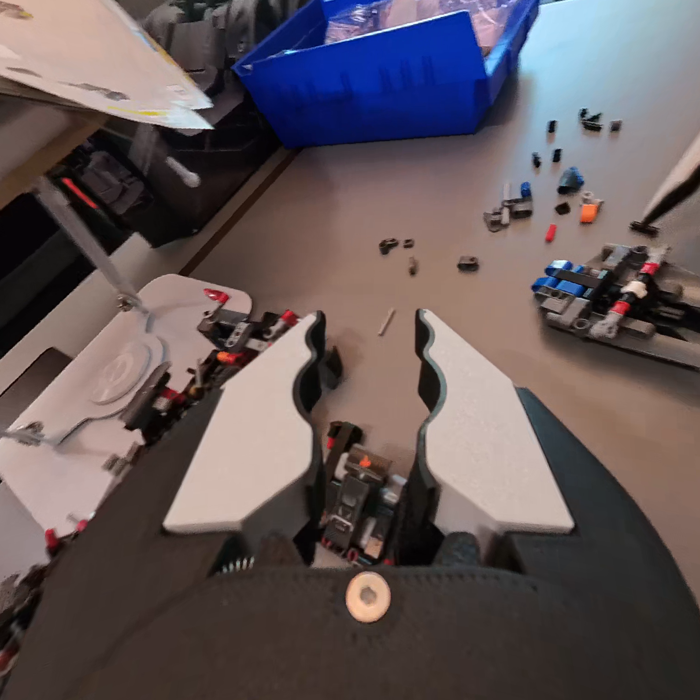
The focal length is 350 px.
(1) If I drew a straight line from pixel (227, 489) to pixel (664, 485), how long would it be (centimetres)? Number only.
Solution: 19.1
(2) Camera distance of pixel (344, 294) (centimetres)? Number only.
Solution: 29.7
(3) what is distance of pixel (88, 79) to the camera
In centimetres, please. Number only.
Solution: 24.2
